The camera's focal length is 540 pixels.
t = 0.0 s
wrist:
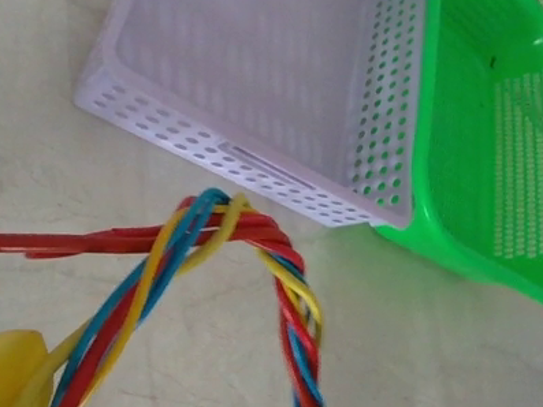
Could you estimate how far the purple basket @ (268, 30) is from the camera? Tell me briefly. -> Estimated at 463 mm.
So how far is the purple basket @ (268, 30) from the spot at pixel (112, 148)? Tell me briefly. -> roughly 186 mm
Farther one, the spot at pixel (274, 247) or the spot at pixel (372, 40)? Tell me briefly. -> The spot at pixel (372, 40) lies farther out.
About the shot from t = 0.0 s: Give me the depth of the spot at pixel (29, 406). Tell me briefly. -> The depth is 93 mm.
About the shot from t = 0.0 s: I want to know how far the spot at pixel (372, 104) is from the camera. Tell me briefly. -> Maybe 486 mm.
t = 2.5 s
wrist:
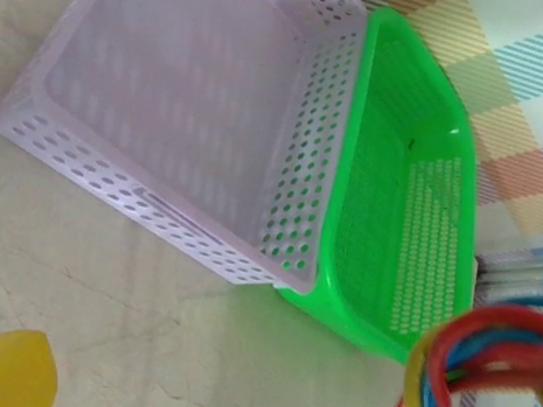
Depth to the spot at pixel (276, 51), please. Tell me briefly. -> Around 573 mm.
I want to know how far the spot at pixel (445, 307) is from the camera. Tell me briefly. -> Somewhere near 606 mm.
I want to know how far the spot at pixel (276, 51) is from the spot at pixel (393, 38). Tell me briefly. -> That's roughly 145 mm.
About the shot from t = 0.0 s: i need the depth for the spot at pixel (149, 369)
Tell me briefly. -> 348 mm, roughly.
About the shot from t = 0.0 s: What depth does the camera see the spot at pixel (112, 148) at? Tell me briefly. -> About 358 mm from the camera.
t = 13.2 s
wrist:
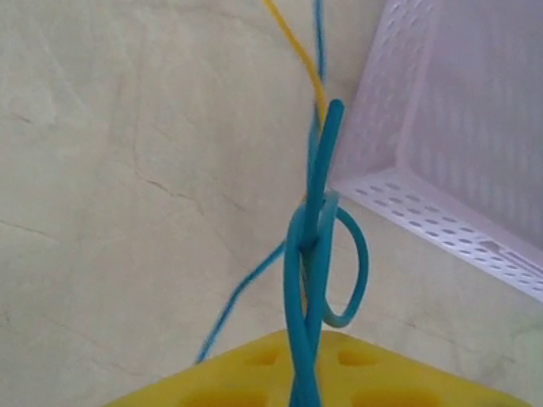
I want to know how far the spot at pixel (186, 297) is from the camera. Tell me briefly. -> I'd say 290 mm.
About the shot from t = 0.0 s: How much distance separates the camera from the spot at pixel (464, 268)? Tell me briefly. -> Roughly 480 mm.
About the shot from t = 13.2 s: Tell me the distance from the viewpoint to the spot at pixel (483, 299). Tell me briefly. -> About 384 mm from the camera.
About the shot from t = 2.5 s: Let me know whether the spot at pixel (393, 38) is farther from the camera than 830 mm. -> no
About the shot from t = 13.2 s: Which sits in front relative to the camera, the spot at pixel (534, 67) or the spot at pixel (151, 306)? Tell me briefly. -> The spot at pixel (151, 306), by the look of it.
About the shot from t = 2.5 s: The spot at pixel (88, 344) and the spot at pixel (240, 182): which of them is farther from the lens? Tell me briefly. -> The farther one is the spot at pixel (240, 182).
